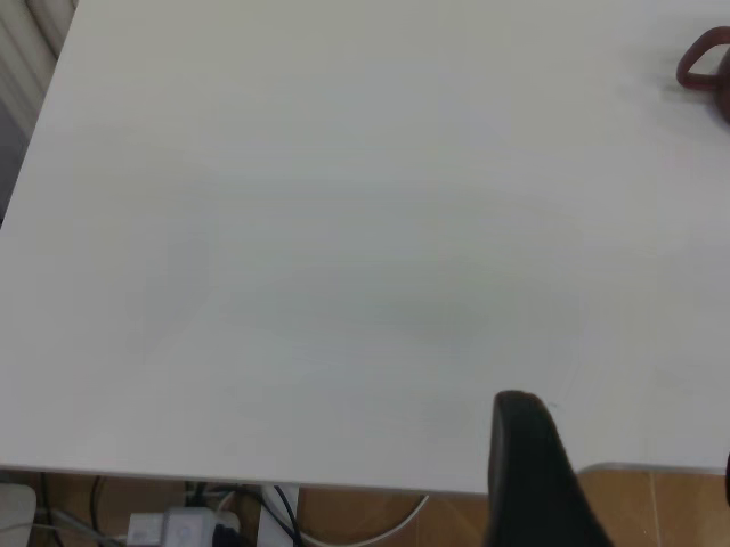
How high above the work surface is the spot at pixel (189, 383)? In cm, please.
0.0 cm.
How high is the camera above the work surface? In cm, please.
46.2 cm.
